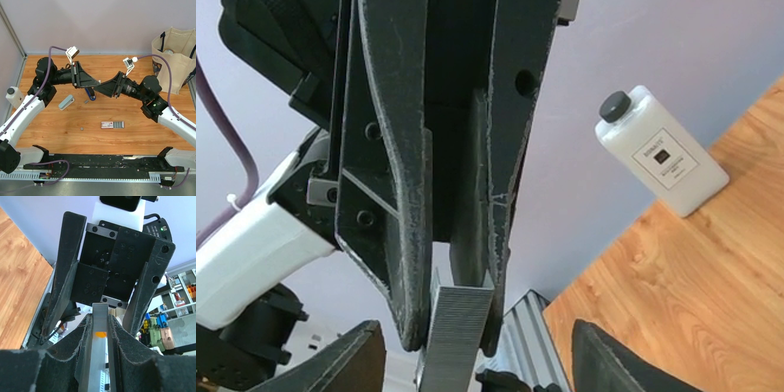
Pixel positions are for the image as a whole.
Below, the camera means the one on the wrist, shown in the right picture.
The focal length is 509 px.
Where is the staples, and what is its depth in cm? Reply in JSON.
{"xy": [454, 336], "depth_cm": 11.8}
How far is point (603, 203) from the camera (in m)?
0.77
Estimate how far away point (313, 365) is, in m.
0.11
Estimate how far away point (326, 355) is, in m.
0.11
